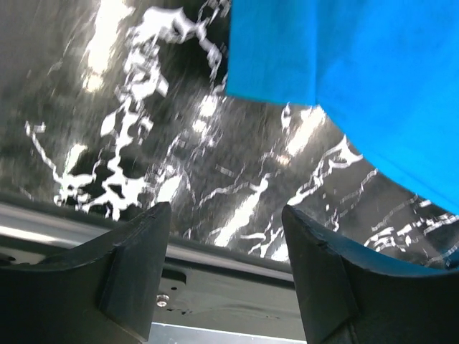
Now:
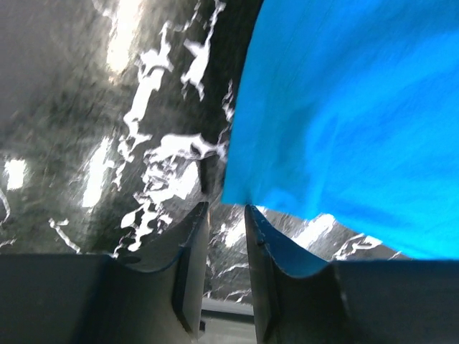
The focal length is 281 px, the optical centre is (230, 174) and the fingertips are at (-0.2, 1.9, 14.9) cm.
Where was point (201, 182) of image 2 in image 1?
[182, 73]
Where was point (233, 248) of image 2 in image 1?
[213, 165]
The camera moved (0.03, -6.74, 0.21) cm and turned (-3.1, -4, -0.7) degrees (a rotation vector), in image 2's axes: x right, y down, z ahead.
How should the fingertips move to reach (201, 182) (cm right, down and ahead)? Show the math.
Same point in image 1: (182, 73)
Lens distortion: small
With the camera's turn undone = (182, 73) rotated by (3.1, 4, 0.7) degrees = (203, 56)
Shift in y = 56 - 182 = -126 px
Pixels from centre = 56 - 174 = -118 px
Depth = (focal length * move down - pixels from centre * move ahead) / shift = (281 * (-6.74) - (-118) * 0.21) / (-126) = (-1893.94 - (-24.78)) / (-126) = -1869.16 / (-126) = 14.8 cm
Right of the camera = (x - centre x) * depth / focal length = (201 - 230) * 14.8 / 281 = -1.5 cm
Down from the camera = (y - centre y) * depth / focal length = (182 - 174) * 14.8 / 281 = 0.4 cm
Offset = (right, down, depth) - fingertips = (-1.5, 0.4, 14.8) - (-0.2, 1.9, 14.9) = (-1.3, -1.5, -0.1) cm
Between the fingers? maybe
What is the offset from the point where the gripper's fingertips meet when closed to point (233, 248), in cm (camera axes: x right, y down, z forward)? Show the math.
Same point in image 1: (213, 165)
Lens distortion: small
With the camera's turn undone = (213, 165) rotated by (3.1, 4, 0.7) degrees = (233, 150)
Shift in y = 150 - 248 = -98 px
Pixels from centre = 150 - 174 = -24 px
Depth = (focal length * move down - pixels from centre * move ahead) / shift = (281 * (-6.74) - (-24) * 0.21) / (-98) = (-1893.94 - (-5.04)) / (-98) = -1888.9 / (-98) = 19.3 cm
Right of the camera = (x - centre x) * depth / focal length = (233 - 230) * 19.3 / 281 = 0.2 cm
Down from the camera = (y - centre y) * depth / focal length = (248 - 174) * 19.3 / 281 = 5.1 cm
Offset = (right, down, depth) - fingertips = (0.2, 5.1, 19.3) - (-0.2, 1.9, 14.9) = (0.4, 3.2, 4.4) cm
Between the fingers? no
